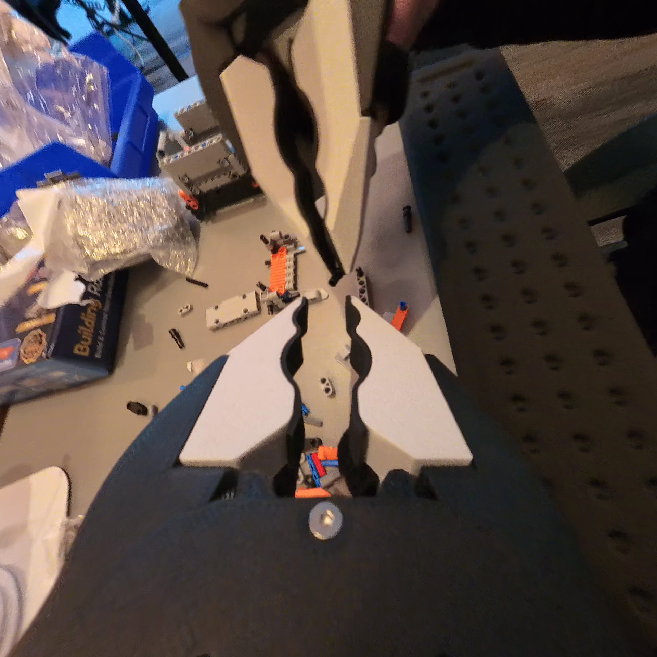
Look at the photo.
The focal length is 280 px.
sensor-to-dark perforated panel at (515, 284) distance: 181 mm
Euclidean distance the grey built model at (202, 160) to the grey table at (106, 426): 279 mm
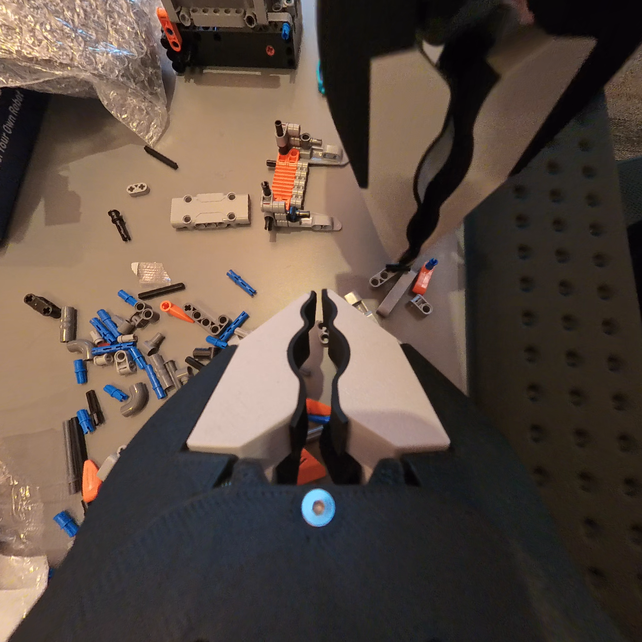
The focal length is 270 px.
sensor-to-point at (343, 366) distance: 96 mm
Euclidean distance the dark perforated panel at (556, 312) to the beam at (382, 278): 105 mm
